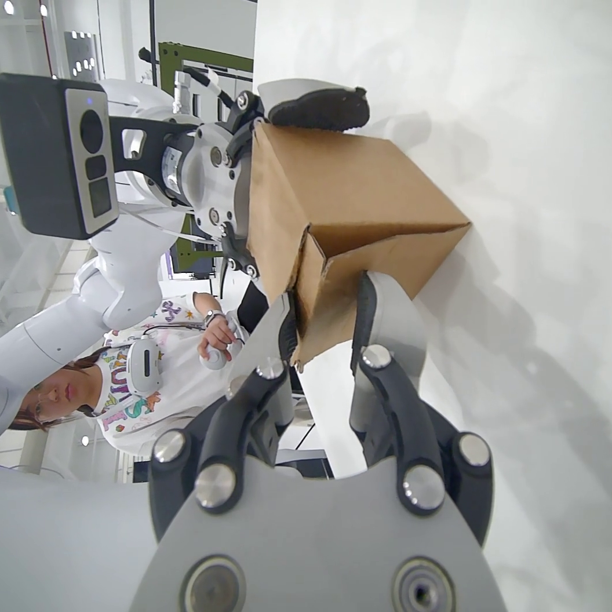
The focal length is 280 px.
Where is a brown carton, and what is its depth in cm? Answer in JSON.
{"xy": [338, 207], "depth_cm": 10.6}
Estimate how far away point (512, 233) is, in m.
0.110
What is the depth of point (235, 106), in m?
0.163
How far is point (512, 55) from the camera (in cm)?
10.1
